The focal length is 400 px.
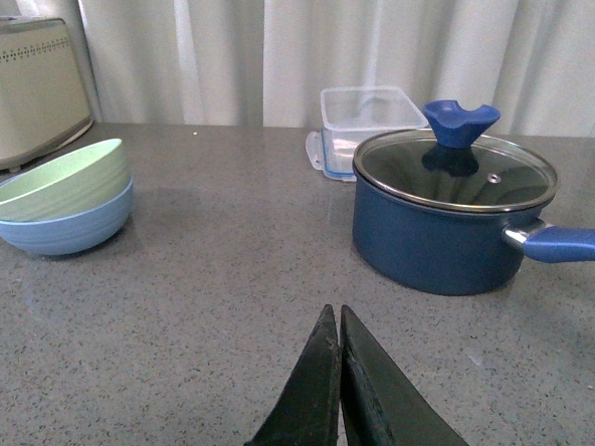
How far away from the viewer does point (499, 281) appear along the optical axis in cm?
32.5

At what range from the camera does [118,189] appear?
1.177ft

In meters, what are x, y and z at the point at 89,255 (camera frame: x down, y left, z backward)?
(0.031, 0.198, -0.378)

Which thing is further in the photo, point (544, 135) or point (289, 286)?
point (544, 135)

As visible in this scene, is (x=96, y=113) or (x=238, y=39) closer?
(x=238, y=39)

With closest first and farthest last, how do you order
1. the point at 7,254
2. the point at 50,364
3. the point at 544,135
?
the point at 50,364
the point at 7,254
the point at 544,135

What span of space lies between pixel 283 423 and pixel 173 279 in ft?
0.993

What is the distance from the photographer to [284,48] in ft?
2.106

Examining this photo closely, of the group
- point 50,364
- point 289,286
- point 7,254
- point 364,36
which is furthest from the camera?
point 364,36

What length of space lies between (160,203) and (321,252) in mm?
211

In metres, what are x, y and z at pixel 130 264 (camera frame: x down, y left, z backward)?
(0.038, 0.154, -0.365)

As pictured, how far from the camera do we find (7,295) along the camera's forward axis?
0.331 metres

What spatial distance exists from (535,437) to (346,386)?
0.207 metres

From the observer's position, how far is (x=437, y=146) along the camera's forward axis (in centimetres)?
33.8

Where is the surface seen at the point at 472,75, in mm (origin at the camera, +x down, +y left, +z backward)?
(-235, -280, -640)

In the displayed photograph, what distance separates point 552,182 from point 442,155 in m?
0.084

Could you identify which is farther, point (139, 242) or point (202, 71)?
point (202, 71)

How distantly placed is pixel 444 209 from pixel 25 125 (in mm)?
558

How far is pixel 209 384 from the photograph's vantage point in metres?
0.253

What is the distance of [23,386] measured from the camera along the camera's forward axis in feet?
0.831

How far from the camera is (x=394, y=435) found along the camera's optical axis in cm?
6.1

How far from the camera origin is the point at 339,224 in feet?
1.390

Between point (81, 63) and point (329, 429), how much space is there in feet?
2.551
